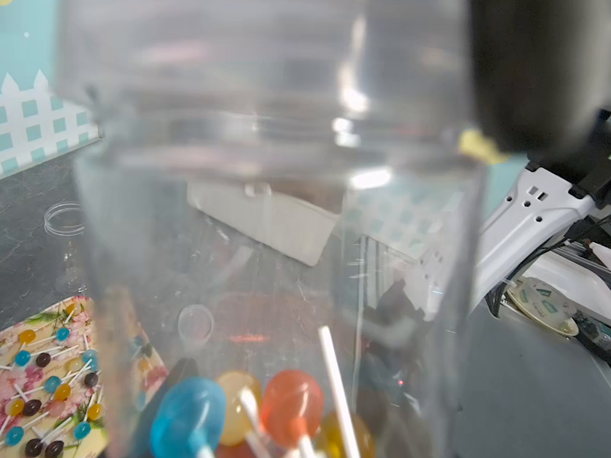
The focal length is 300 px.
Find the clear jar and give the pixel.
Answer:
[273,248]

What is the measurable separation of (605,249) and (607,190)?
1.13m

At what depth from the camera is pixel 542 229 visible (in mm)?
343

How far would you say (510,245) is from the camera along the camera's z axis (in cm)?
36.2

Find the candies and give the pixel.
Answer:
(288, 402)

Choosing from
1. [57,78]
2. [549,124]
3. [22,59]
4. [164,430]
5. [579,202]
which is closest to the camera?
[164,430]

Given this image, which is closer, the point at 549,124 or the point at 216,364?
the point at 549,124

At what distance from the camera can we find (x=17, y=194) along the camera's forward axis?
483 mm

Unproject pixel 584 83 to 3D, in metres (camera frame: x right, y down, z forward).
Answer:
(0.075, -0.037, 0.087)

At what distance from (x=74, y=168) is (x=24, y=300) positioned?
32.6 cm

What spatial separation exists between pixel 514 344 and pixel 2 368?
0.83 meters

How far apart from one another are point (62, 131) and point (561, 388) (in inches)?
44.65

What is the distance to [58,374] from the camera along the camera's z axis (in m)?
0.33

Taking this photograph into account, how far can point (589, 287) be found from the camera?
94.7cm

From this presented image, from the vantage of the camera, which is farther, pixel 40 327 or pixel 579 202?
pixel 40 327

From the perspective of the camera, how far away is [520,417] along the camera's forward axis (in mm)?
535

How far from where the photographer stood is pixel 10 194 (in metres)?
0.48

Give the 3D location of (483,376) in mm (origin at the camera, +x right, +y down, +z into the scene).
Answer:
(302, 236, 571)

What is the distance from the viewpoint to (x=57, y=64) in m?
0.56
